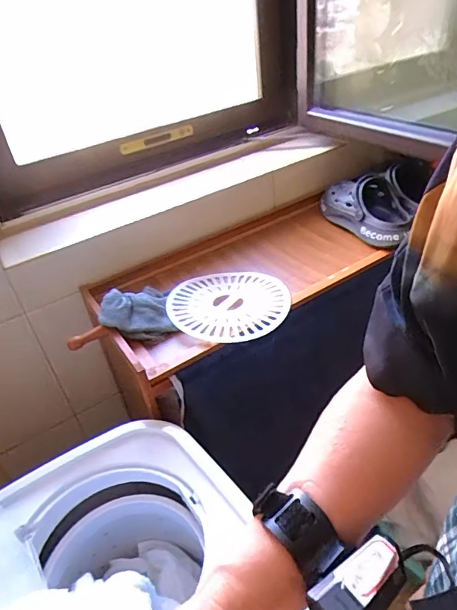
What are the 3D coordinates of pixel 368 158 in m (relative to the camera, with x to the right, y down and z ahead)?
(0.372, -0.388, 1.164)

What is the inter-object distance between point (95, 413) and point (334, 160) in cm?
85.9

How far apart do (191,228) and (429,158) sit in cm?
57.8

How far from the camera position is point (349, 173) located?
115.9 centimetres

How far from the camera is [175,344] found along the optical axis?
75.2 cm

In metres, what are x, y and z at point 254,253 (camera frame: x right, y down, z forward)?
(0.056, -0.111, 0.946)

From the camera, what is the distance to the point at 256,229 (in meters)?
1.03

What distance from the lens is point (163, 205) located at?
110.8 centimetres

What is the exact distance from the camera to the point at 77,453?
655 mm

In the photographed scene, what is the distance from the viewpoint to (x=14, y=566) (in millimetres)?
532

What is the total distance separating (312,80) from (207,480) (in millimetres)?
984

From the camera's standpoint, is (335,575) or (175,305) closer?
(335,575)

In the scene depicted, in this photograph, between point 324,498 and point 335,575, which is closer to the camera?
point 335,575

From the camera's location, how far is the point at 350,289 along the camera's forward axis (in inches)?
34.04

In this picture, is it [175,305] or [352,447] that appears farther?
[175,305]

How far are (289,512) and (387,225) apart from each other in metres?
0.73

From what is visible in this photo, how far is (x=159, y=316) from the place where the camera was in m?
0.77

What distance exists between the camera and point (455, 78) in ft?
2.60

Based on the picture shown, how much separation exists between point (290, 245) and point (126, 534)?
2.106 feet

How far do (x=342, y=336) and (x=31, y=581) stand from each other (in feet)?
2.11

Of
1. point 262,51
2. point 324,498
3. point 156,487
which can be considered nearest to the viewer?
point 324,498

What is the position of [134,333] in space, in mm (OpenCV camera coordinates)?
(-161, 49, 746)

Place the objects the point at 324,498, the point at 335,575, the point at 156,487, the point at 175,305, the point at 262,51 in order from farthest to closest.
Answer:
the point at 262,51 > the point at 175,305 > the point at 156,487 > the point at 324,498 > the point at 335,575
